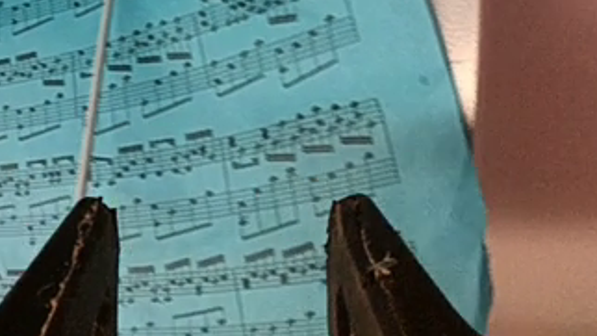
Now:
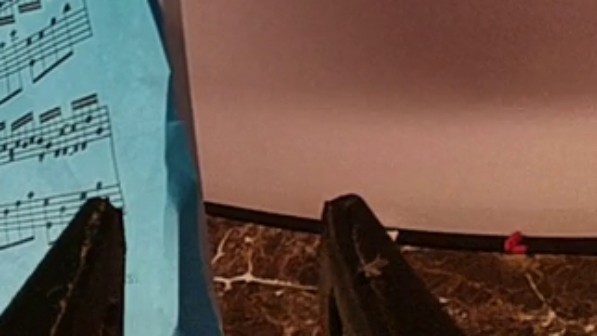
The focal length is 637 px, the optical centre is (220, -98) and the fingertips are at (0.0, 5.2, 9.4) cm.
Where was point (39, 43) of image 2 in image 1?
[328, 183]
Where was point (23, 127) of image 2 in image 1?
[300, 255]
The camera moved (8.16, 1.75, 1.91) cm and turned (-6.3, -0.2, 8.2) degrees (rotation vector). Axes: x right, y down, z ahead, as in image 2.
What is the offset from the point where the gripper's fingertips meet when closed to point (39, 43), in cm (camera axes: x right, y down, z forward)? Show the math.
In image 1: (328, 183)
Lens distortion: significant, but it mostly cancels in the depth
Without the rotation = (328, 183) rotated by (6.3, 0.2, -8.2) degrees = (359, 86)
Shift in x = 359 - 39 = 320 px
Pixels from centre = 359 - 220 = 139 px
Depth = (focal length × move right - pixels from centre × move ahead) / shift = (637 × 8.16 - 139 × 1.91) / 320 = (5197.92 - 265.49) / 320 = 4932.43 / 320 = 15.4 cm
Right of the camera ≈ -4.6 cm
Down from the camera ≈ 3.6 cm
From the fingertips = (right, down, depth) - fingertips = (-4.6, 3.6, 15.4) - (0.0, 5.2, 9.4) = (-4.6, -1.6, 6.0) cm
Is that point where the fingertips would close? no
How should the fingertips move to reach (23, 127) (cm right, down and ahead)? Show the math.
In image 1: (300, 255)
Lens distortion: too large to triangulate
Estimated depth ≈ 14.8 cm
Right of the camera ≈ -5.0 cm
Down from the camera ≈ 5.6 cm
From the fingertips = (right, down, depth) - fingertips = (-5.0, 5.6, 14.8) - (0.0, 5.2, 9.4) = (-5.0, 0.4, 5.4) cm
Is that point where the fingertips would close? no
